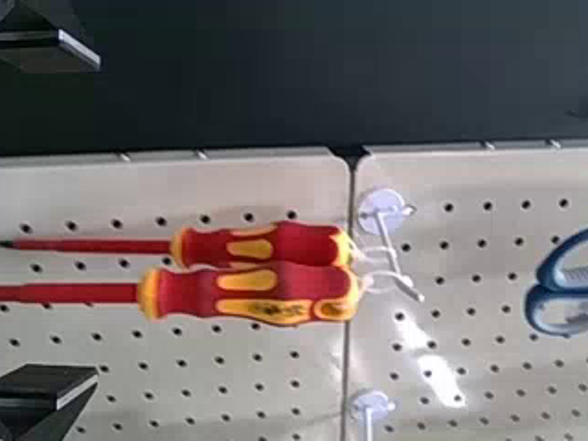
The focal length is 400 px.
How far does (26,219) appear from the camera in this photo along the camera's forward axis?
0.254 m

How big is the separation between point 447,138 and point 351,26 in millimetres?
105

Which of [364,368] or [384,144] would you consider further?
[364,368]

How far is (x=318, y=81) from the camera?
0.897ft

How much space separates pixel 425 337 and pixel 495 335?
60mm

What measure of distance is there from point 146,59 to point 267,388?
0.260 meters

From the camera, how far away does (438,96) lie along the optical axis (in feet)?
0.921

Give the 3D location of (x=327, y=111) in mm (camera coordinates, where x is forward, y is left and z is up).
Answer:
(280, -24, 77)

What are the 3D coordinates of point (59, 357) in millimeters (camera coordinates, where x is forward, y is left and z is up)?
(291, 173, -101)

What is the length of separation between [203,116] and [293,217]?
0.307ft

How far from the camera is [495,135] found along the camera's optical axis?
29.0 centimetres

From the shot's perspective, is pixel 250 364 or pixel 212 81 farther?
pixel 250 364

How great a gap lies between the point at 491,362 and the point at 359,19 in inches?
11.43

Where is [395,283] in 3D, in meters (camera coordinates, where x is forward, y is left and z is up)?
(0.299, -0.077, -0.048)

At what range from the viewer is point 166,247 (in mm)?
240

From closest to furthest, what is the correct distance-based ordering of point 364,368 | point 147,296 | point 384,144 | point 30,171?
point 147,296 < point 30,171 < point 384,144 < point 364,368

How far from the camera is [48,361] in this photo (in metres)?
0.291

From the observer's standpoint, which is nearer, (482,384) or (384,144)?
(384,144)

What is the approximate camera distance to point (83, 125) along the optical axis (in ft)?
0.884

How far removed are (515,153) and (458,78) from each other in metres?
0.066

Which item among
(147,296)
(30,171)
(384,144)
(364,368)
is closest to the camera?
(147,296)

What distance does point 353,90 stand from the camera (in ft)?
0.909

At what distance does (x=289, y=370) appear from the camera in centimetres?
31.5
